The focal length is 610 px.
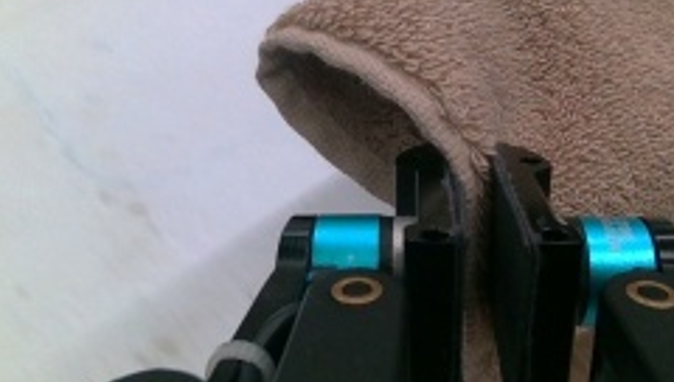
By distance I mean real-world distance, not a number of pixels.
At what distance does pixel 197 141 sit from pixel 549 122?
0.141 meters

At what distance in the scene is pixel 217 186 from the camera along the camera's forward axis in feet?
0.713

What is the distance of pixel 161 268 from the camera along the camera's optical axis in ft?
0.652

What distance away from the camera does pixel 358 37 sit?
11.4cm

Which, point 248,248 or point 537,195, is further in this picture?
point 248,248

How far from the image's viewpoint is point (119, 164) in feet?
0.753

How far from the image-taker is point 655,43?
0.150 m

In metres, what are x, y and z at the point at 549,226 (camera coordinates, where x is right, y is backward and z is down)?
(0.028, -0.078, 0.005)

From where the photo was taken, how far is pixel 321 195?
210mm

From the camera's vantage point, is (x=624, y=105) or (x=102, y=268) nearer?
(x=624, y=105)

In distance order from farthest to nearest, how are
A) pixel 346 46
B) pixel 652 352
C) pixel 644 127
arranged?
1. pixel 644 127
2. pixel 346 46
3. pixel 652 352

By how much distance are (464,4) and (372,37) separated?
0.092 ft

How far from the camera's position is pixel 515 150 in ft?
0.342

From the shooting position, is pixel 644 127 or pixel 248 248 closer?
pixel 644 127

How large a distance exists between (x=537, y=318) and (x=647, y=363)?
0.066 ft

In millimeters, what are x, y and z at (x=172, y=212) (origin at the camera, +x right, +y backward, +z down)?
(-54, -212, 7)

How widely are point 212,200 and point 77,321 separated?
0.177ft

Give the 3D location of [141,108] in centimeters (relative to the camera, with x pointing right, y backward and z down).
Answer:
(-7.6, -24.8, -3.3)

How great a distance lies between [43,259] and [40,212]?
0.84 inches

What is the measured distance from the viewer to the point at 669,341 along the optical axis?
2.39 inches

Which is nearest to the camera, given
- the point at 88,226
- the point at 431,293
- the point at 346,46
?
the point at 431,293

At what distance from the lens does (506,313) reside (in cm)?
8.8

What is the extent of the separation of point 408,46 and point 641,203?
0.065m
